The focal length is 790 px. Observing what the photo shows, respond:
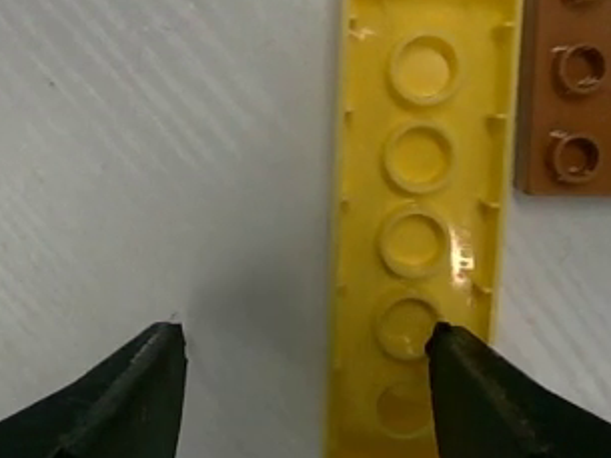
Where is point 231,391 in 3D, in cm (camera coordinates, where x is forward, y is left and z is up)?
(16.2, 1.5, -3.3)

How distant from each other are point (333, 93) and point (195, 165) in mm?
30

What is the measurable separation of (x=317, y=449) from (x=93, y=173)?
0.073 meters

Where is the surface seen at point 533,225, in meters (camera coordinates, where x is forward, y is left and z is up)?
(0.156, -0.045, 0.001)

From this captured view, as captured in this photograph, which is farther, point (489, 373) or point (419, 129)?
point (419, 129)

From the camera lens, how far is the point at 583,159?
14.8 centimetres

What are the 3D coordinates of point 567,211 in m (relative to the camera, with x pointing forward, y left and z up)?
(0.156, -0.052, 0.004)

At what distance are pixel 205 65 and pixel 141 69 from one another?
1.2 centimetres

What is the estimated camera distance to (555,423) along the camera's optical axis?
0.093m

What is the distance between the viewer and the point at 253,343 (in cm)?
16.0

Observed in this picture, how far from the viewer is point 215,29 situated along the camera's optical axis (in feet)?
0.487

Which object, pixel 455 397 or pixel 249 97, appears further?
pixel 249 97

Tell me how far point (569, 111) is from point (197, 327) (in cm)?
8.3

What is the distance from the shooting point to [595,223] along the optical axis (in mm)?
156

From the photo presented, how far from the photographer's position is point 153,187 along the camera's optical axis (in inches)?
6.06

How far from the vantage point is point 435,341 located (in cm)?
14.0

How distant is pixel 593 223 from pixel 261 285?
0.220 ft

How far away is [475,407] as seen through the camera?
0.348ft

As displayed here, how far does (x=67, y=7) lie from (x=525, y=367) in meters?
0.115

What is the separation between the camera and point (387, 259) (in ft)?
0.489
